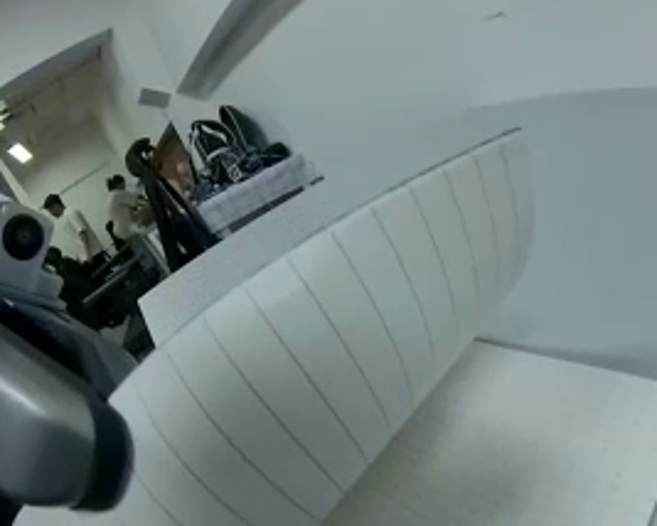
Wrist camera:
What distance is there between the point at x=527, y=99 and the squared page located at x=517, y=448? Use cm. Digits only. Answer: 97.2
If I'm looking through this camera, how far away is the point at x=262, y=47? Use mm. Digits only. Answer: 1737
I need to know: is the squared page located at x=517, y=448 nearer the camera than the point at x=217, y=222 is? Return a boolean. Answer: true
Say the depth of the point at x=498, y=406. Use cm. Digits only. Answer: 13.4
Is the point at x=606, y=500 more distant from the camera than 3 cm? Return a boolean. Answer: true
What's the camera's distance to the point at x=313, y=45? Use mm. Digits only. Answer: 1456
